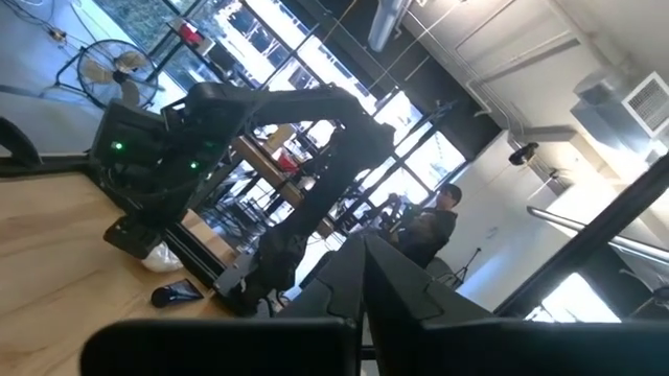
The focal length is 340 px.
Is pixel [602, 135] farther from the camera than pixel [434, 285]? Yes
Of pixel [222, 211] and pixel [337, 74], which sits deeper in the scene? Pixel [337, 74]
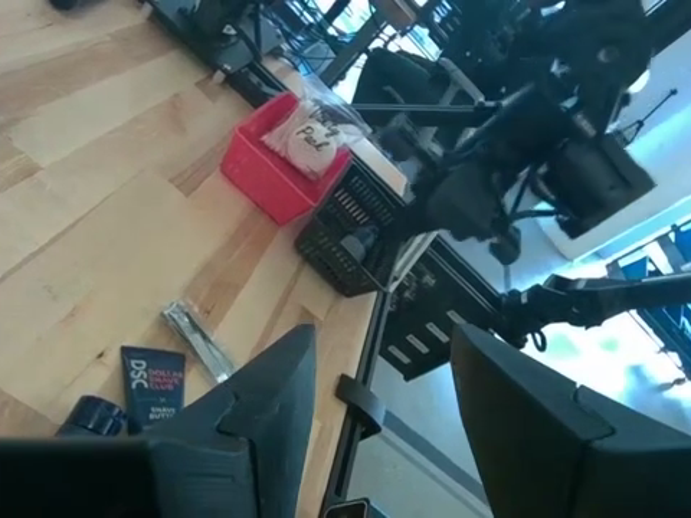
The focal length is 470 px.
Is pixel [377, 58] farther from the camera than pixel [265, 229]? Yes
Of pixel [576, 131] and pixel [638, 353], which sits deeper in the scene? Pixel [638, 353]
